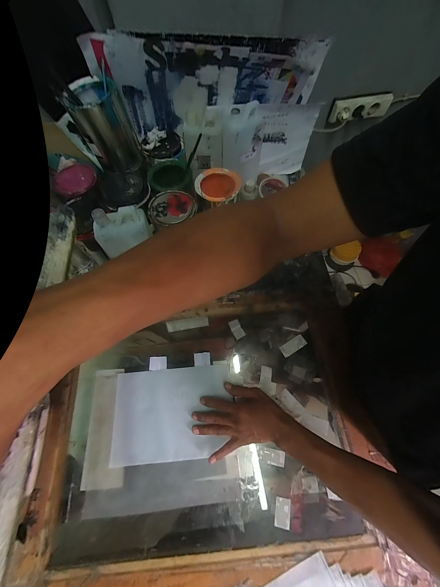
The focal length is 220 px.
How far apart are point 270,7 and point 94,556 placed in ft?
3.671

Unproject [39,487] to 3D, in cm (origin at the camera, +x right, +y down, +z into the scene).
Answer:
(-34.4, 37.1, 42.2)

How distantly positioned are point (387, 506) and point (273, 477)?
190 millimetres

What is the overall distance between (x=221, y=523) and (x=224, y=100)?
88.3 centimetres

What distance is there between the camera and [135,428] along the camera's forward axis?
0.453 metres

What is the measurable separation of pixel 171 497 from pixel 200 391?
18.4cm

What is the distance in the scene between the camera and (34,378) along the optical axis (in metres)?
0.100

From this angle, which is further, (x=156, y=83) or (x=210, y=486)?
(x=156, y=83)

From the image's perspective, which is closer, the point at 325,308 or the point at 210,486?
the point at 210,486

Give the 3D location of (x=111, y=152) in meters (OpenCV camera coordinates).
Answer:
(-0.244, -0.319, 0.500)

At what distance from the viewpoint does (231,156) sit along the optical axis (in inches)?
23.21

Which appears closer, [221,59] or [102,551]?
[102,551]

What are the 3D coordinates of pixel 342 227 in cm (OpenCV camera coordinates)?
(11.6, -6.3, 21.0)

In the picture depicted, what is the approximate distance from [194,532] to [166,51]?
0.891m

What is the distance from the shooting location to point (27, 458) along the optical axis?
12.3 centimetres

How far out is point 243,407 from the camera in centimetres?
41.7

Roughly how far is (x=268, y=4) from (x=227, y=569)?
1072 millimetres

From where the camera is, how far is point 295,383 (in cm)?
48.4

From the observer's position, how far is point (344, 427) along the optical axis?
447mm

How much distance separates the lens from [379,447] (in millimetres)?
420

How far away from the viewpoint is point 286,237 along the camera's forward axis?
21.9cm
